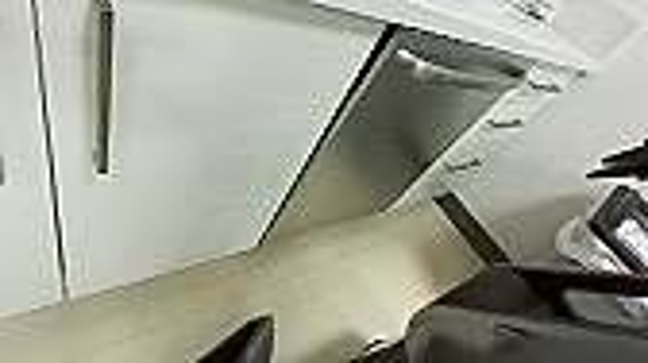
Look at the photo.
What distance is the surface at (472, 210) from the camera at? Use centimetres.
171.9 cm
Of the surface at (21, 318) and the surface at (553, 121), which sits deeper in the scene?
the surface at (553, 121)
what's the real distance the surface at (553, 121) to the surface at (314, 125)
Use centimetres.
119.4 cm
